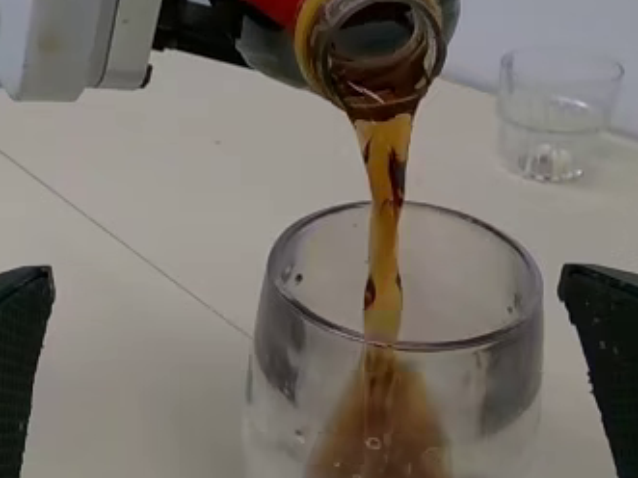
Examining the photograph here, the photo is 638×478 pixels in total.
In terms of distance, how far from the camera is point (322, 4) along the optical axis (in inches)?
5.21

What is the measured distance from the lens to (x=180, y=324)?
1.334ft

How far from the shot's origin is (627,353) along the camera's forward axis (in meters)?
0.09

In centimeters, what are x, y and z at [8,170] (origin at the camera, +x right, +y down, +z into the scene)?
(-23.1, -5.1, 54.1)

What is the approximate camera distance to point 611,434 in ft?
0.32

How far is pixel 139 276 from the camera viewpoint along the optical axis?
44.0 cm

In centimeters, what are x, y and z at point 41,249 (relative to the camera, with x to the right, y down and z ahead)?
(-17.4, 0.7, 45.9)

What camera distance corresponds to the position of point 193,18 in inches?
6.51

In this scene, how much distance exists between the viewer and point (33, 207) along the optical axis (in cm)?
50.1

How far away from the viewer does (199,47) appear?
0.17 m

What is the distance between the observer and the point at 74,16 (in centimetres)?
15.1
